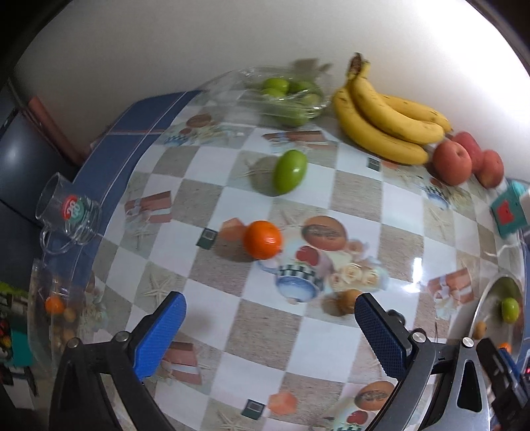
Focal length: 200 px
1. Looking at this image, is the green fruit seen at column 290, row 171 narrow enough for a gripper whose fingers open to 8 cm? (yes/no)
yes
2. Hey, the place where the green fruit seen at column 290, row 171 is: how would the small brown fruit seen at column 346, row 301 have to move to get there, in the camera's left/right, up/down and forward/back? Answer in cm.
left: 5.0 cm, up: 13.3 cm, forward: 4.2 cm
